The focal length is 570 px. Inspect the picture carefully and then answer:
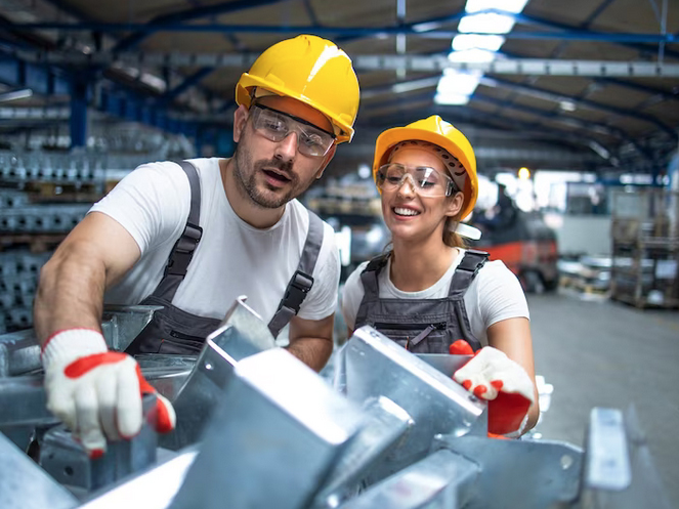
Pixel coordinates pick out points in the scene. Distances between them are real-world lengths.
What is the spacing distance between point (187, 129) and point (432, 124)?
12849 mm

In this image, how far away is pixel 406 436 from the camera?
94 centimetres

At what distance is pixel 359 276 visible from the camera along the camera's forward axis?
2509 mm

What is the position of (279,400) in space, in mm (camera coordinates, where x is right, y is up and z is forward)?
(-64, -155, 609)

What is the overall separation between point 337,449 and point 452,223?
6.53 feet

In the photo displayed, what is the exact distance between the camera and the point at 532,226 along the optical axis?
12.2 metres

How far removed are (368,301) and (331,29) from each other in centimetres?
716

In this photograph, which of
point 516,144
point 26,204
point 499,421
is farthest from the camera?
point 516,144

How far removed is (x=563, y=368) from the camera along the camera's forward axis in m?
6.49

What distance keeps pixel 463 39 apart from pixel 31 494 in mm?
11778

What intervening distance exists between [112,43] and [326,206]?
4504mm

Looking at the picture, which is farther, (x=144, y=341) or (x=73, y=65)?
(x=73, y=65)

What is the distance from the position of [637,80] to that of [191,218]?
43.1ft

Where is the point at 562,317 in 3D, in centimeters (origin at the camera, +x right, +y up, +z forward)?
(377, -107, 965)

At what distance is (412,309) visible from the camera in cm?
225

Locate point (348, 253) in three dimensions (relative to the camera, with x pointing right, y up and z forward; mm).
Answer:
(110, 12, 6792)

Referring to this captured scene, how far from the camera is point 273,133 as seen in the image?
2.00 metres

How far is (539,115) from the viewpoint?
17.3 metres

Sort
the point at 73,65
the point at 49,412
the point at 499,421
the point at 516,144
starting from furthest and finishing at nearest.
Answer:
the point at 516,144, the point at 73,65, the point at 499,421, the point at 49,412

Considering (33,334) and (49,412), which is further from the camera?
(33,334)

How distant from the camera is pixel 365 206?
9.23 metres

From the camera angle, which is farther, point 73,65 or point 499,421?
point 73,65

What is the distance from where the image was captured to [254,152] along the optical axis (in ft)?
6.58
